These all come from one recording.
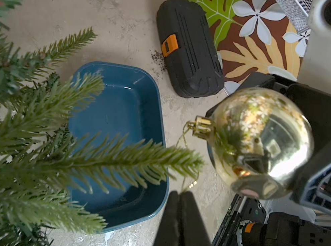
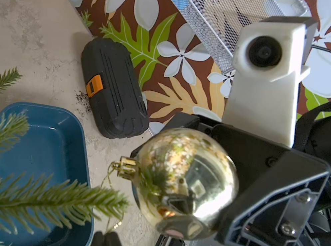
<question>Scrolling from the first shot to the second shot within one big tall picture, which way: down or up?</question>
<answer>up</answer>
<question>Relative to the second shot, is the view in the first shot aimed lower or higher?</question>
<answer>lower</answer>
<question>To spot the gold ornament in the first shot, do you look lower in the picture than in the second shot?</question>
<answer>no</answer>
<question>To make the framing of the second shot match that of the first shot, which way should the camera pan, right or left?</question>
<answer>left</answer>
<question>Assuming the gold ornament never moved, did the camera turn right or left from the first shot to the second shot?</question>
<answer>right</answer>
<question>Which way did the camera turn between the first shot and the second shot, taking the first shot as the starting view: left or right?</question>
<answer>right</answer>
